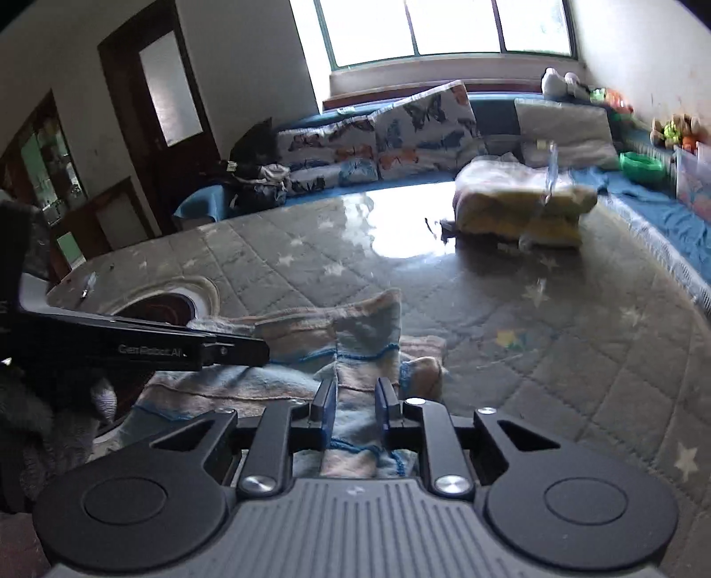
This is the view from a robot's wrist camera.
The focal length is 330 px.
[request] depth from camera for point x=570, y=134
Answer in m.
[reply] 1.331 m
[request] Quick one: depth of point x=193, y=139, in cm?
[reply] 211.7 cm
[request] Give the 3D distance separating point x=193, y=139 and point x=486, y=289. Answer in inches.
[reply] 103.9 in
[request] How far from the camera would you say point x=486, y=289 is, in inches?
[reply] 10.5 in
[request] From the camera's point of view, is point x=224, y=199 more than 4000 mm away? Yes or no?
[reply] no
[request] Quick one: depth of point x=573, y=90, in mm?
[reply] 1315 mm
